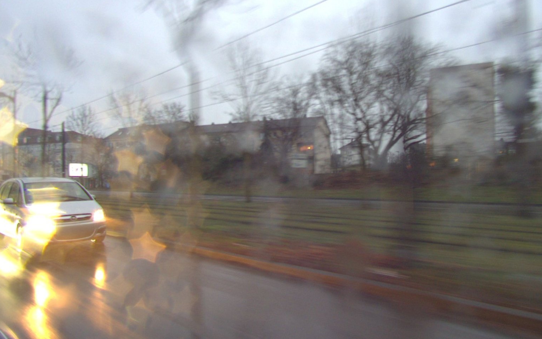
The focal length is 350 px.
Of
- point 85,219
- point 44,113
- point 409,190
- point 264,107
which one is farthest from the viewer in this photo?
point 409,190

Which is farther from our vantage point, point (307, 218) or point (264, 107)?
point (264, 107)

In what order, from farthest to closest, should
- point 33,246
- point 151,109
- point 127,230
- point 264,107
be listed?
point 151,109 > point 264,107 > point 127,230 > point 33,246

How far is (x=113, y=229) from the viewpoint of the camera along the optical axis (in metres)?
10.0

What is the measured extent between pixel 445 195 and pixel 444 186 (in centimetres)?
138

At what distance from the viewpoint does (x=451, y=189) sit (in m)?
23.3

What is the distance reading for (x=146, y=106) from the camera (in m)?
31.7

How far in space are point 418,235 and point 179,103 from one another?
49.3 m

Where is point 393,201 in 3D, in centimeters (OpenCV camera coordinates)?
(826, 210, 2319)

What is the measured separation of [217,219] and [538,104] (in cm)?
2440

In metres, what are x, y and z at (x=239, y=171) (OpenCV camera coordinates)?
(-3.69, 0.20, 43.07)

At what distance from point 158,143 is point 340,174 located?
3148cm

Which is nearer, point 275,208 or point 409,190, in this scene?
point 275,208

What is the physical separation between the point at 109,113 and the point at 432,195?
26649mm

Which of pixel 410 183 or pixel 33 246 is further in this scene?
pixel 410 183

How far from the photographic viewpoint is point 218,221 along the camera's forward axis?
1184 cm

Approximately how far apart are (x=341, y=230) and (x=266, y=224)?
261 centimetres

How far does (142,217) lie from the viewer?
13903mm

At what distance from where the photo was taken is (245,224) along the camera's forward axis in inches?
446

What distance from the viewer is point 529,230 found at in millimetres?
8788

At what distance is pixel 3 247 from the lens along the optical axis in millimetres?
8649

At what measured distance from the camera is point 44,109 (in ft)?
58.5

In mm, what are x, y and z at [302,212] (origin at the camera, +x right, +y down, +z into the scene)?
(1438, 1871, 15748)
